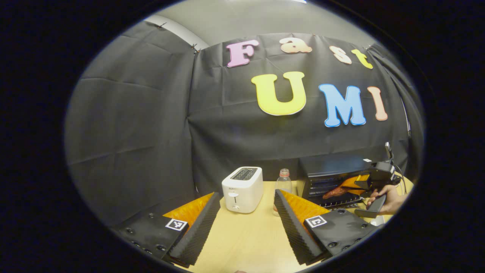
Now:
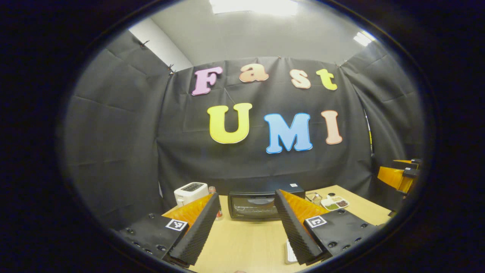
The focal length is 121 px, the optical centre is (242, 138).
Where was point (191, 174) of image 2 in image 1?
[235, 157]
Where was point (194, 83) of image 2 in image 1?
[229, 56]
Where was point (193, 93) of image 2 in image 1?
[229, 65]
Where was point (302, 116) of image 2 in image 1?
[353, 89]
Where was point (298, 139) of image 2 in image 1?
[353, 112]
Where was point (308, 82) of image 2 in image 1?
[348, 58]
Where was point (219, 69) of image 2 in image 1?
[255, 42]
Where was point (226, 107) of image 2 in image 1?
[274, 76]
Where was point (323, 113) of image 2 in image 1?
[369, 89]
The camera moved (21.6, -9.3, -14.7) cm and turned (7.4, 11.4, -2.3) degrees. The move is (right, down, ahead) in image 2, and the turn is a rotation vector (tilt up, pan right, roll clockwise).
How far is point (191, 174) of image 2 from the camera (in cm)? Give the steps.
In image 1: (235, 157)
Lens distortion: too large to triangulate
Estimated depth ≈ 91.2 cm
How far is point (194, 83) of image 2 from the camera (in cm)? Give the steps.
In image 1: (229, 56)
Lens distortion: too large to triangulate
Estimated depth ≈ 103.9 cm
